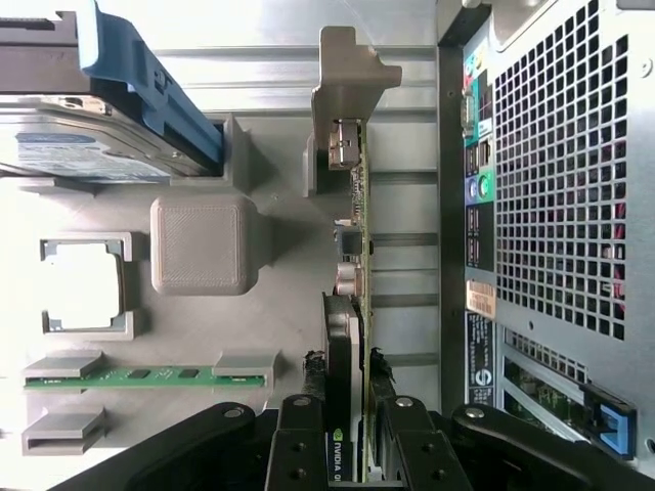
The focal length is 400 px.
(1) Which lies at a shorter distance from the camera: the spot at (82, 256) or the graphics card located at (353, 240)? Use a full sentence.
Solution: In the depth comparison of the spot at (82, 256) and the graphics card located at (353, 240), the closer one is the graphics card located at (353, 240).
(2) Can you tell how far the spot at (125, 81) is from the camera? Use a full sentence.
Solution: The distance from the camera to the spot at (125, 81) is 10.3 cm.
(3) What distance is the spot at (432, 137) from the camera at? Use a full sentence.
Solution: The spot at (432, 137) has a depth from the camera of 26.2 cm.
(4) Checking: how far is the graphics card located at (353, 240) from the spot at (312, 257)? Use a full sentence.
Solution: The actual distance between the graphics card located at (353, 240) and the spot at (312, 257) is close to 11.0 cm.
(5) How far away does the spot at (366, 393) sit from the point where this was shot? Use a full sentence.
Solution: From the look of it, the spot at (366, 393) is 13.4 cm from the camera.
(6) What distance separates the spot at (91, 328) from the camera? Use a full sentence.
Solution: The spot at (91, 328) lies at roughly 24.1 cm from the camera.
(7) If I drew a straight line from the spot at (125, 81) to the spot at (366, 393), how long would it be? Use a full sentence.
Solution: The estimated distance from the spot at (366, 393) to the spot at (125, 81) is 11.7 cm.
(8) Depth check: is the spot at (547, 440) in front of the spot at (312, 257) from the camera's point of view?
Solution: yes
